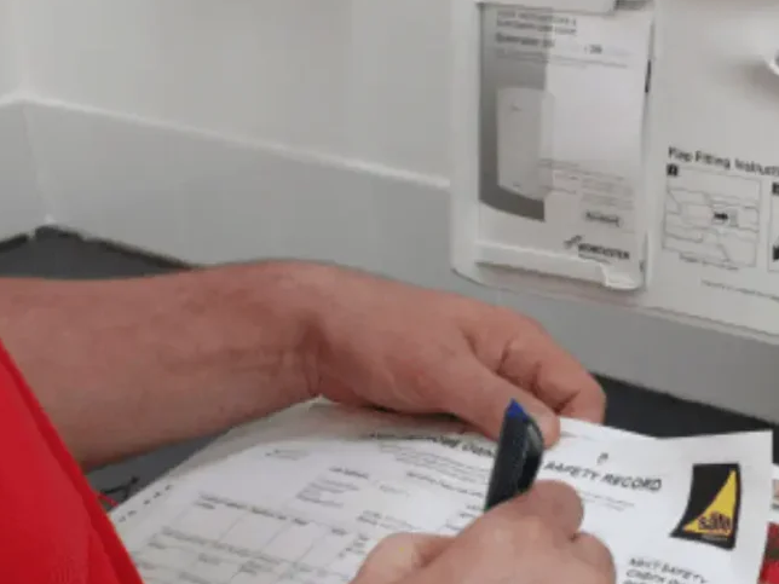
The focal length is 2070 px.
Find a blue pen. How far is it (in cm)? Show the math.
Location: (515, 457)
Edges: (501, 504), (526, 412)
Apparent size = sqrt((526 - 501)^2 + (504 - 412)^2) = 95 px
True size: about 3.5 cm
Depth = focal length * true size / apparent size = 2070 * 3.5 / 95 = 76.3 cm
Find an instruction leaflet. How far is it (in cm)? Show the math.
Location: (565, 142)
Edges: (560, 13), (570, 276)
Apparent size = sqrt((570 - 560)^2 + (276 - 13)^2) = 263 px
True size: about 13.5 cm
Depth = focal length * true size / apparent size = 2070 * 13.5 / 263 = 106.3 cm
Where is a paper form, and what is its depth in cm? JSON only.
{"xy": [374, 485], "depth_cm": 87.5}
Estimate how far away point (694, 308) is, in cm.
106.6
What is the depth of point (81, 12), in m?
1.64
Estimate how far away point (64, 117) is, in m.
1.71
